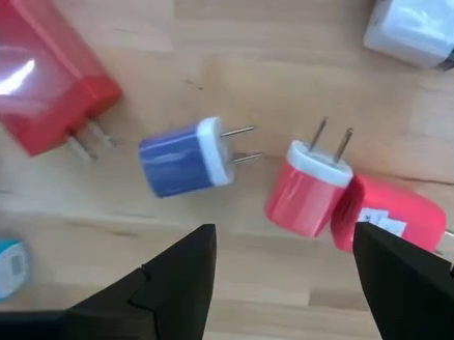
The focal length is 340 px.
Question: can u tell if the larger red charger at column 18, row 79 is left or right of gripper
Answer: Left.

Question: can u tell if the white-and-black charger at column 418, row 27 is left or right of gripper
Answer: Right.

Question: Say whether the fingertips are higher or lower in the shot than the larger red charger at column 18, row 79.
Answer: Lower.

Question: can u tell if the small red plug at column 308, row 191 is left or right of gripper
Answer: Right.

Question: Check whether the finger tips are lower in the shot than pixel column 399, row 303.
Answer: Nope.

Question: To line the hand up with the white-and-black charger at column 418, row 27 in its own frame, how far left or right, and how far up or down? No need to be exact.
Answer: Right 0.05 m / up 0.07 m.

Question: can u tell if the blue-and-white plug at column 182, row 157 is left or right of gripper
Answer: Left.

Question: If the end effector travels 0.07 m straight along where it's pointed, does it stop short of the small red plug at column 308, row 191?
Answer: Nope.

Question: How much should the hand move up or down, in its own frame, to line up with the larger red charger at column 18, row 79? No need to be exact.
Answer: Up 0.05 m.

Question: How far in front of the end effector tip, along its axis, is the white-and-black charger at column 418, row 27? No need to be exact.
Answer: 0.04 m.

